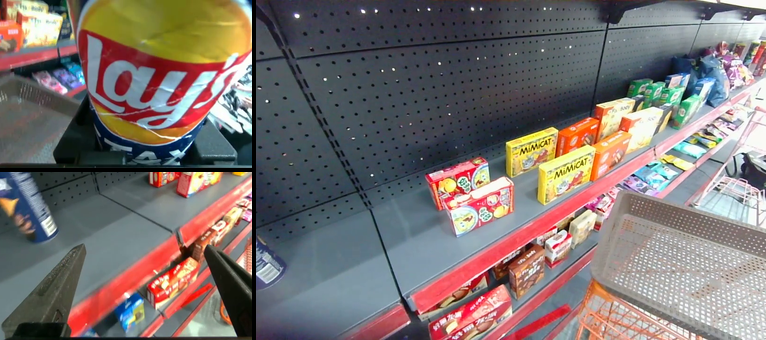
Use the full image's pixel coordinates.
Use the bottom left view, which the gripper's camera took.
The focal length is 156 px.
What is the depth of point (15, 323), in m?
0.065
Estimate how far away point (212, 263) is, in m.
0.113
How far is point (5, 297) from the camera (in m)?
0.240
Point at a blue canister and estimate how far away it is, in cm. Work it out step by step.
Location: (30, 205)
Endpoints: (7, 215), (37, 187)
Size in the image = sqrt((37 - 7)**2 + (215 - 187)**2) = 41 px
True size ~ 7.6 cm
Depth = focal length * true size / size in the image = 156 * 7.6 / 41 = 28.9 cm
